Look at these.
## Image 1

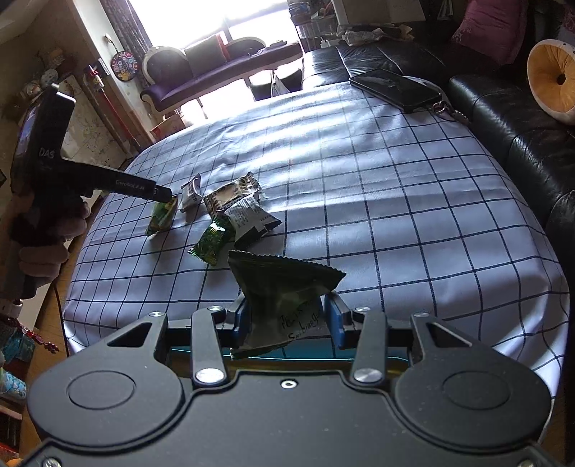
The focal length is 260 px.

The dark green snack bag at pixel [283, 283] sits 12.6 cm from the camera.
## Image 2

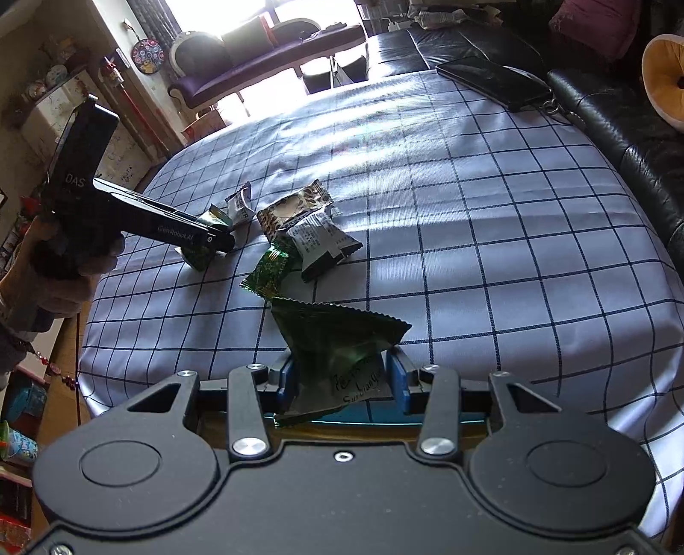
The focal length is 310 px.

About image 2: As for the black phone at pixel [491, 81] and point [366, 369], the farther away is the black phone at pixel [491, 81].
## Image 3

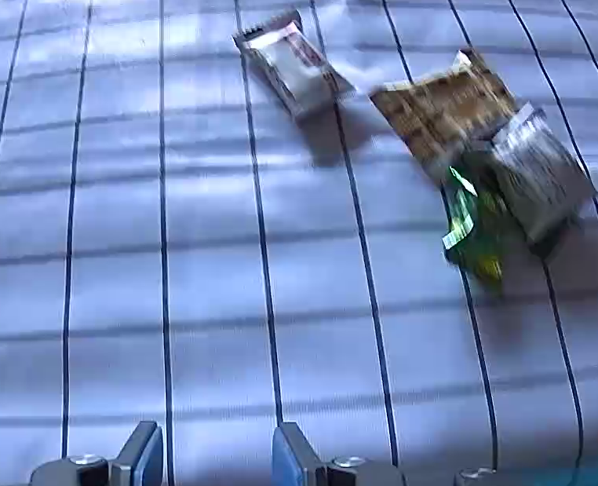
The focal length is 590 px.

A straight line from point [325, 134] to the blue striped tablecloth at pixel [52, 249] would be 13.3 cm long.
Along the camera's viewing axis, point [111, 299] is 22.8 cm out.
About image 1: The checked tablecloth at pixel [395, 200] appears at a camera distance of 24.9 cm.
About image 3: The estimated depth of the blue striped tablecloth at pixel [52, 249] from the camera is 23.6 cm.
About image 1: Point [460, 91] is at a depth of 85.4 cm.
